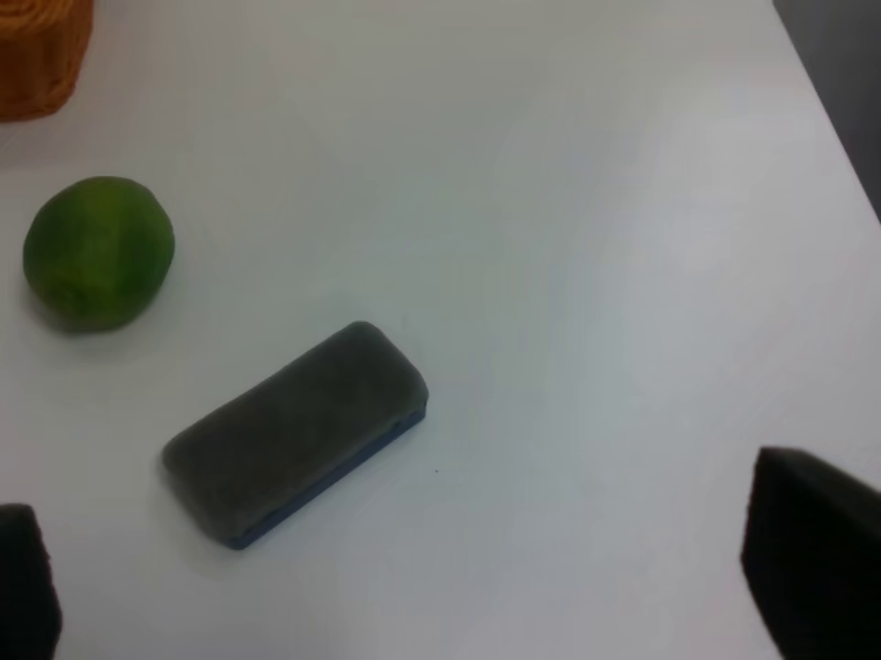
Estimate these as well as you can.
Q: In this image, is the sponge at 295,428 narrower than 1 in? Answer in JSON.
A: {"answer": false}
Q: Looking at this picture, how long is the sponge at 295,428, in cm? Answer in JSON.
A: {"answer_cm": 9.7}
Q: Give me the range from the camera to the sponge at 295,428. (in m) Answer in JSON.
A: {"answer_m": 0.306}
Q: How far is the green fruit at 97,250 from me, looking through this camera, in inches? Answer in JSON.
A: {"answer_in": 12.2}
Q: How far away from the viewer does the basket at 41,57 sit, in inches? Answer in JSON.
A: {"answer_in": 13.9}
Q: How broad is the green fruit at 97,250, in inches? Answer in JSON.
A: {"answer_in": 2.2}
